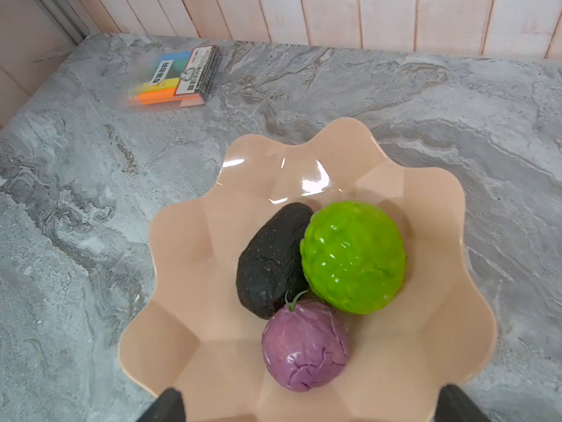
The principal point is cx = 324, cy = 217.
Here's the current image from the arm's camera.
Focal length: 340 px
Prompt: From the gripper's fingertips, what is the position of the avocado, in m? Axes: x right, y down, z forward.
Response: (-0.030, -0.005, 0.155)

